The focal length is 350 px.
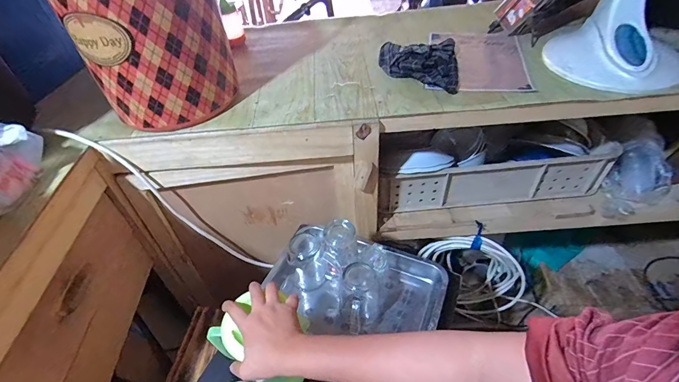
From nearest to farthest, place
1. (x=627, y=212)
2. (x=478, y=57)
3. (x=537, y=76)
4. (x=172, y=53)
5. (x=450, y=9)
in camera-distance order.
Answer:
(x=172, y=53) → (x=537, y=76) → (x=478, y=57) → (x=627, y=212) → (x=450, y=9)

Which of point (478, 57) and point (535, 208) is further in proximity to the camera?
point (535, 208)

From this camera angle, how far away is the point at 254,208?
87.3 cm

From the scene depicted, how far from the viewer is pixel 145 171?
2.410 feet

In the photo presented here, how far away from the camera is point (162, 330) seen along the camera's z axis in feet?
3.518

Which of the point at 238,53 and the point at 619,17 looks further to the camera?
the point at 238,53

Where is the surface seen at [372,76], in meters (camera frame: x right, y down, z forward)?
(0.075, -0.265, 0.817)

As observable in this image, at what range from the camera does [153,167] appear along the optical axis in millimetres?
733

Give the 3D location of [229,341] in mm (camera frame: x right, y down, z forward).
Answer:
(-156, 213, 487)

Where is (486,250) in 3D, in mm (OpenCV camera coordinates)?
(403, 163, 985)

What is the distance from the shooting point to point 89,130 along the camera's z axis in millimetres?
721

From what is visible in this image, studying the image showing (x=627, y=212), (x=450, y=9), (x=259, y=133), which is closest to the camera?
(x=259, y=133)

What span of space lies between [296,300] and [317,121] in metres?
0.349

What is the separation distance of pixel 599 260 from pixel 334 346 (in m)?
1.486

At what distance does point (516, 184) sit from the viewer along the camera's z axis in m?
0.938

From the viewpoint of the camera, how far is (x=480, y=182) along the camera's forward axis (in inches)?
35.84

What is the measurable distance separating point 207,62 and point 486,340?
0.636 m

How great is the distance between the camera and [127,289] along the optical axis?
80.9 centimetres

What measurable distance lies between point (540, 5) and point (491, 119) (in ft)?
1.270

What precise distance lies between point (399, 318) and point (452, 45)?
0.630m

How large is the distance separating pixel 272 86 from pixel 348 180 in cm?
28.0

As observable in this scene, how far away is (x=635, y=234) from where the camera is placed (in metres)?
1.460

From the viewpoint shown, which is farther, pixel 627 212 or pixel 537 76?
pixel 627 212
